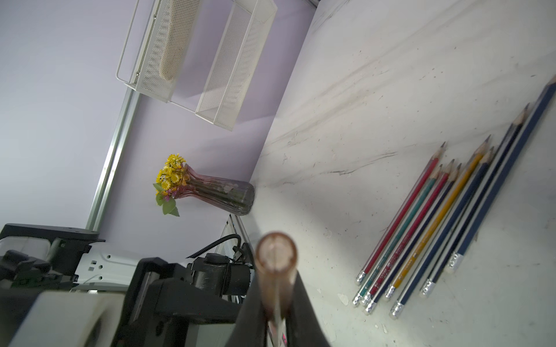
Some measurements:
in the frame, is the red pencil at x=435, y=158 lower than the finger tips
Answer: No.
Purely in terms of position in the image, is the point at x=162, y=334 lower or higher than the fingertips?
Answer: The point at x=162, y=334 is lower in the image.
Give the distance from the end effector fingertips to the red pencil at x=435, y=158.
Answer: The gap between the jaw tips and the red pencil at x=435, y=158 is about 0.226 m.
